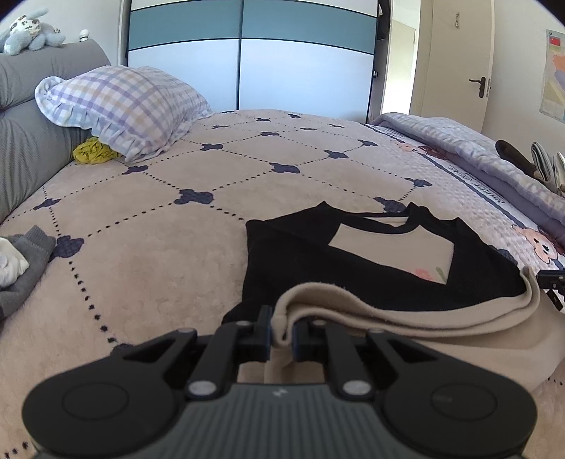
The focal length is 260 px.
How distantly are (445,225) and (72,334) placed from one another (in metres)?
0.456

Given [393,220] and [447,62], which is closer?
[393,220]

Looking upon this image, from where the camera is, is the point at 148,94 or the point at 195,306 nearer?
the point at 195,306

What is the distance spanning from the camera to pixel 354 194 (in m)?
0.422

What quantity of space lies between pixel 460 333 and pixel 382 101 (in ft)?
5.997

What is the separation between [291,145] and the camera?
2.129ft

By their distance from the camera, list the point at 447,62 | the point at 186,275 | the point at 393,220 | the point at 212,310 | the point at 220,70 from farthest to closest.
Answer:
1. the point at 447,62
2. the point at 220,70
3. the point at 393,220
4. the point at 186,275
5. the point at 212,310

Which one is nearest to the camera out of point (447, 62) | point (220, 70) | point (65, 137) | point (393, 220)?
point (393, 220)

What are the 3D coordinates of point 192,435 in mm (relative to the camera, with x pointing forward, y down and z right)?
(42, 39, -18)

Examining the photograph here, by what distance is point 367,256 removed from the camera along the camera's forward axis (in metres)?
0.264

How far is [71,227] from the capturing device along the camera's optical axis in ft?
0.935

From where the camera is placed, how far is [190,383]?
60 millimetres

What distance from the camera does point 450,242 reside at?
0.304 m

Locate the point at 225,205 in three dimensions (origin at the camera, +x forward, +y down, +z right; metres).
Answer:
(0.359, -0.060, -0.076)

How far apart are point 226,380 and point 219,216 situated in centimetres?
28.3

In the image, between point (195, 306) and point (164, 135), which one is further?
point (164, 135)

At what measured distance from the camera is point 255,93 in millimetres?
1406

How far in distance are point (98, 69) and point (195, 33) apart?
1.034 m

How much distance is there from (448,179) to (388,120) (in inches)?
27.91

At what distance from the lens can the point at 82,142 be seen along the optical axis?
537 mm

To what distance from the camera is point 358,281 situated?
0.723ft

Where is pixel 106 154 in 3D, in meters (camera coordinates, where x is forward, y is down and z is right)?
(0.528, -0.237, -0.434)

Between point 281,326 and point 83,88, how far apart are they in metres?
0.708
